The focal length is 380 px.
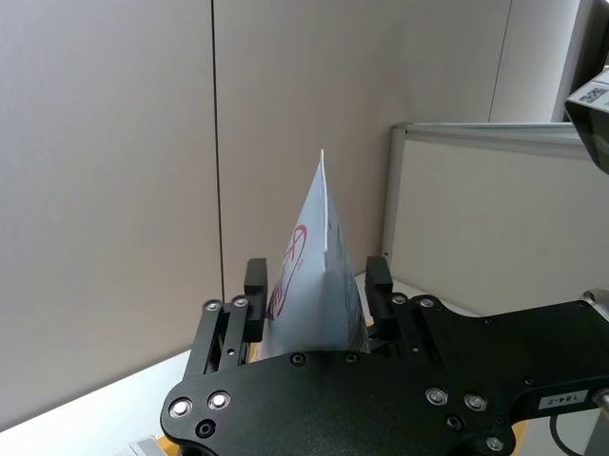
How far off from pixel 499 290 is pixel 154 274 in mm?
649

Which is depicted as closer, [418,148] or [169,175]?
[169,175]

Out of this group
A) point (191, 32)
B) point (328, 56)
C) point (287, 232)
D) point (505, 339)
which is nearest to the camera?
point (505, 339)

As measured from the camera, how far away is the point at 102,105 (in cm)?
42.8

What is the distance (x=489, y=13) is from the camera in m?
0.948

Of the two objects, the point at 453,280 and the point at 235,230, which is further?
the point at 453,280

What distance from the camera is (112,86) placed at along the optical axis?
0.429 m

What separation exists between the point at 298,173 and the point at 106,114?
1.103ft

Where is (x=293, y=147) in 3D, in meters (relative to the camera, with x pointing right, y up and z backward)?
(-0.017, 0.143, -0.653)

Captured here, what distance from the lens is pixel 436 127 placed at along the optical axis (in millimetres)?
769

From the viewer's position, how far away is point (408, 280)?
3.000 ft

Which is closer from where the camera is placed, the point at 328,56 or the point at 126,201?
the point at 126,201

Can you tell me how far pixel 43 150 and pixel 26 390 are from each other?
30.5 centimetres

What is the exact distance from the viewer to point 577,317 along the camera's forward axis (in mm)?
183

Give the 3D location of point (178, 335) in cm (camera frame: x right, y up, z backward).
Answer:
(-21.0, -17.9, -62.6)

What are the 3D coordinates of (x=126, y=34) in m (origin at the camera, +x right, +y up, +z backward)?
(-0.201, 0.221, -0.420)

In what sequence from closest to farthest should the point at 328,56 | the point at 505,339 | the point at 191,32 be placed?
the point at 505,339 → the point at 191,32 → the point at 328,56

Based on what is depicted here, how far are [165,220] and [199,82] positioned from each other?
198 mm

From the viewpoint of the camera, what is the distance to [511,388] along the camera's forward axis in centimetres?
15.3

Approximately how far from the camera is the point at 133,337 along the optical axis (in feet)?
1.846

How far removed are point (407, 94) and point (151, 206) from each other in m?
0.601

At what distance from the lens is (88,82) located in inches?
16.18

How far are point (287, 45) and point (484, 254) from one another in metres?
0.546
